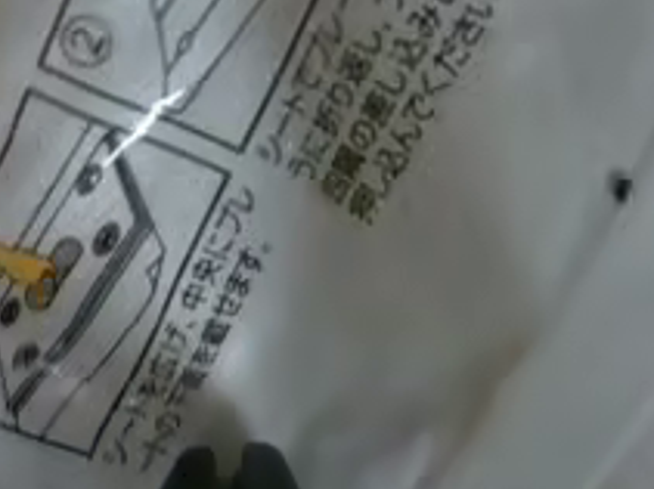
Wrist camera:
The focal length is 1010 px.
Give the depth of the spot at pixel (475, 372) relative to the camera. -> Depth: 10.2 centimetres.
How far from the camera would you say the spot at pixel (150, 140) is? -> Roughly 8.9 centimetres.
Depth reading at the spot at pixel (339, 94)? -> About 9.3 centimetres from the camera.
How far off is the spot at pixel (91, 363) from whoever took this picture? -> 9.5 centimetres, roughly.
